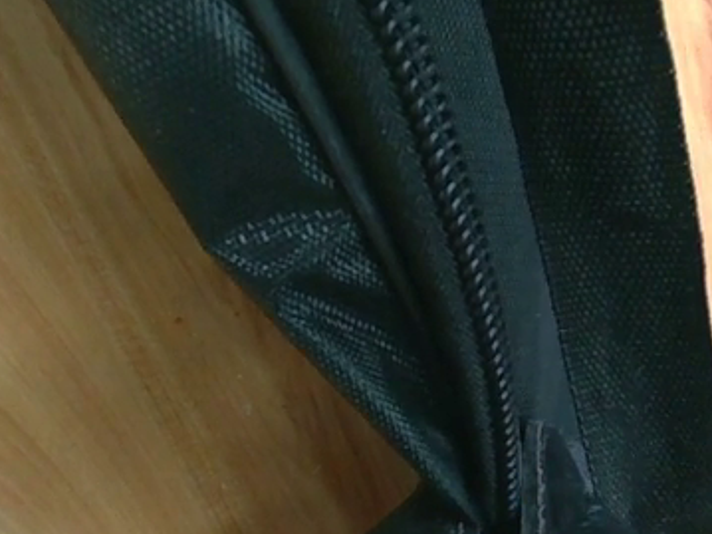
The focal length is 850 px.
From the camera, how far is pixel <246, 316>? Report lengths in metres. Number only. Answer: 0.192
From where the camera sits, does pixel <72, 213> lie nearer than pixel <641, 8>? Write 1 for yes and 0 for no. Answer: 0
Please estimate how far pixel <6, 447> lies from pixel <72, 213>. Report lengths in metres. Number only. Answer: 0.045
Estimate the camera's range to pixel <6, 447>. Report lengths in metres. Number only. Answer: 0.155
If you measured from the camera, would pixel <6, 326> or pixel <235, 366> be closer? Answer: pixel <6, 326>
